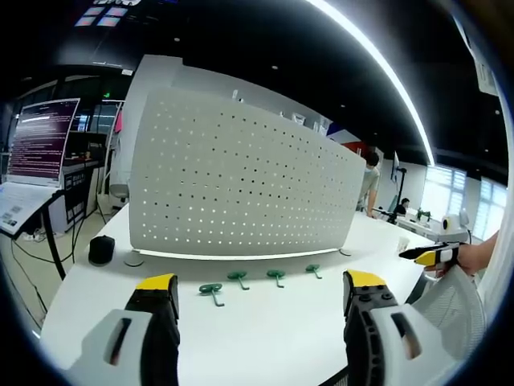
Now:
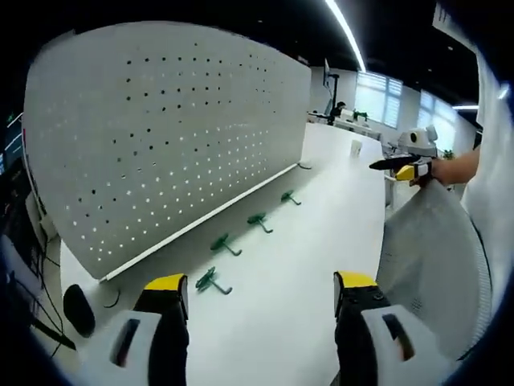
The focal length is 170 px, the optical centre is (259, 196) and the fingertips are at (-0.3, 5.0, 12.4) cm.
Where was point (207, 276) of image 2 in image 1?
[211, 288]
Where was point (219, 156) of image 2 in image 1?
[274, 216]
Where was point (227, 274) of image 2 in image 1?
[228, 297]
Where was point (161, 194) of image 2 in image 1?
[211, 222]
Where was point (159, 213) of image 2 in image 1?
[204, 234]
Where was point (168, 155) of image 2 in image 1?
[230, 199]
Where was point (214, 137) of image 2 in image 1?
[275, 201]
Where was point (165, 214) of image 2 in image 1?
[208, 237]
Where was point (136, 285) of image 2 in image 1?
[158, 267]
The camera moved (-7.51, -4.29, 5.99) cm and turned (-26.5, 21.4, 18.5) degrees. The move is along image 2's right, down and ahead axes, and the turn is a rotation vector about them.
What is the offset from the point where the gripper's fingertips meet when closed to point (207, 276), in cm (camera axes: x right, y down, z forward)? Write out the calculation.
Same point in image 1: (211, 288)
Lens distortion: too large to triangulate
Depth by eye ≈ 22.3 cm
Right of the camera ≈ -7.6 cm
Down from the camera ≈ 11.8 cm
Offset = (right, down, depth) − fingertips = (-7.6, 11.8, 22.3) − (-0.3, 5.0, 12.4) = (-7.3, 6.8, 9.9) cm
Is that point where the fingertips would close? no
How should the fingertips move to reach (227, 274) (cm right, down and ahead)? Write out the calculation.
Same point in image 1: (228, 297)
Lens distortion: too large to triangulate
Depth by eye ≈ 24.5 cm
Right of the camera ≈ -5.0 cm
Down from the camera ≈ 12.3 cm
Offset = (right, down, depth) − fingertips = (-5.0, 12.3, 24.5) − (-0.3, 5.0, 12.4) = (-4.7, 7.3, 12.1) cm
Is that point where the fingertips would close? no
